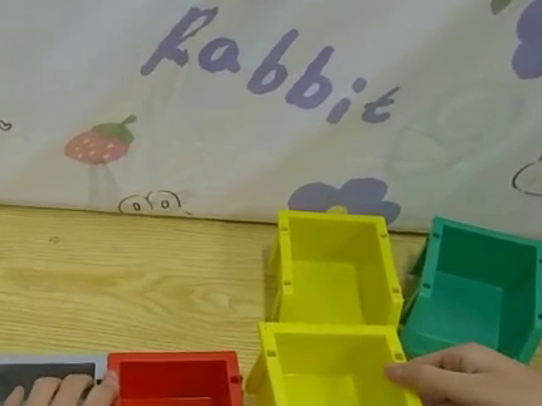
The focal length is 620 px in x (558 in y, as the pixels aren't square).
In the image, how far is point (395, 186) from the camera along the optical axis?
67.9 cm

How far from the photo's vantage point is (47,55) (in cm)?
53.9

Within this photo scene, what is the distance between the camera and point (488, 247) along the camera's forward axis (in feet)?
2.164

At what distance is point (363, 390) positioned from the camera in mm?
511

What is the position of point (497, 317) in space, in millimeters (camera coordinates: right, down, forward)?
(224, 129, 666)

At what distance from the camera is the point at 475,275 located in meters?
0.671

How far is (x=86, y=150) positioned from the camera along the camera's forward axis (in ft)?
2.037

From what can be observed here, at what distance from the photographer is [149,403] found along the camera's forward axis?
0.518 m

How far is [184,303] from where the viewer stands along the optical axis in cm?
61.6

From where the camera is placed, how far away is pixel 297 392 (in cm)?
51.5

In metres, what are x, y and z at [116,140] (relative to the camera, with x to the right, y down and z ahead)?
(-0.154, -0.070, 0.615)
